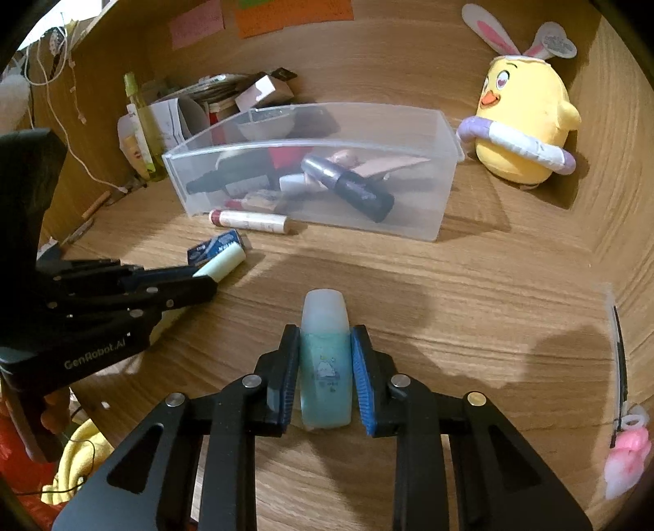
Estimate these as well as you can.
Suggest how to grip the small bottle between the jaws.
Grip its sides gently, keeping it upright
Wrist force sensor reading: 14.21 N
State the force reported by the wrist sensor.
14.21 N
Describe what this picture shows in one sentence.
Black gripper jaws are positioned around a small bottle on a wooden surface, with a clear plastic container of assorted items and a yellow plush toy behind it.
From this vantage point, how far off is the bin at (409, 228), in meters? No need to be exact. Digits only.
0.18
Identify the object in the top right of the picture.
A yellow plush toy with bunny ears
